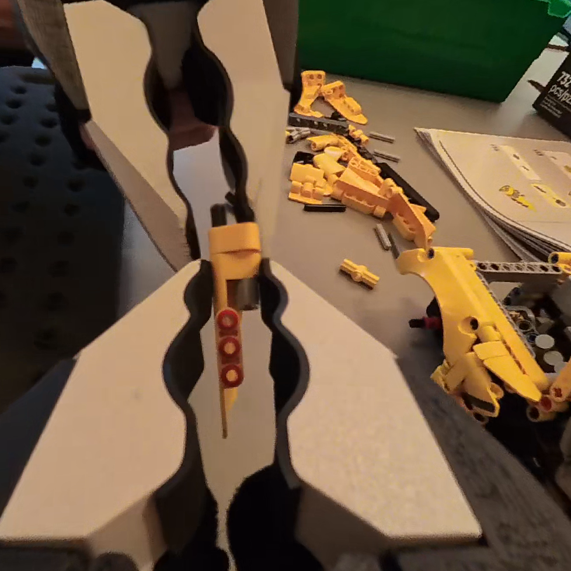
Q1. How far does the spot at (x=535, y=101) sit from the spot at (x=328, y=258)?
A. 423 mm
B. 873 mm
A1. A

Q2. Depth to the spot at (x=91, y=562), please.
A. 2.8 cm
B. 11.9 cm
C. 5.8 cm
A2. C

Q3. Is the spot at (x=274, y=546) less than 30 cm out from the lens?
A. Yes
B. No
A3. A

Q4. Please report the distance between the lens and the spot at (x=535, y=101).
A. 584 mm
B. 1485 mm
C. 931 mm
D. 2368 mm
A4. A

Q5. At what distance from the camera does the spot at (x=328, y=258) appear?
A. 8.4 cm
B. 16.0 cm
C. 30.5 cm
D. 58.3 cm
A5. C

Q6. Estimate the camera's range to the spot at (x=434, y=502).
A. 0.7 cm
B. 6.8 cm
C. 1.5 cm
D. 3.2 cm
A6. B

